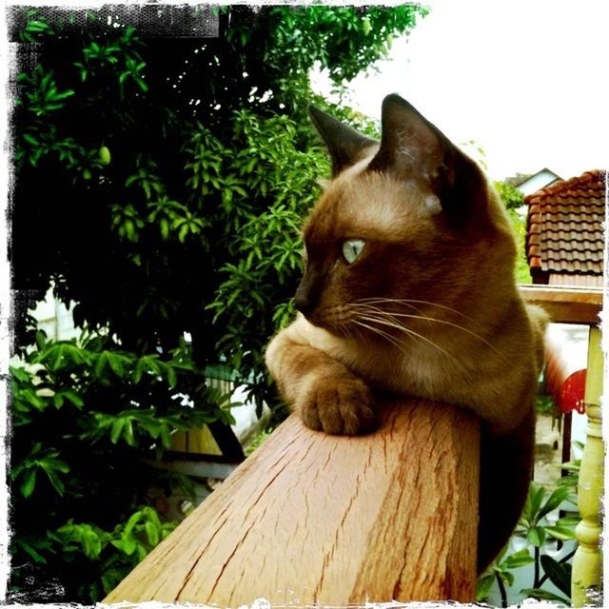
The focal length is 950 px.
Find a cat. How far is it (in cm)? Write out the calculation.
Location: (414, 304)
Edges: (319, 109), (494, 555)
Size in the image = √((494 - 319)² + (555 - 109)²) = 479 px
Actual size ≈ 28.0 cm
Distance from the camera = focal length · actual size / size in the image = 950 · 28.0 / 479 = 55.5 cm
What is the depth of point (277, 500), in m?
0.41
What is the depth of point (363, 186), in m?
0.57
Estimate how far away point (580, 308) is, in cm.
69.5
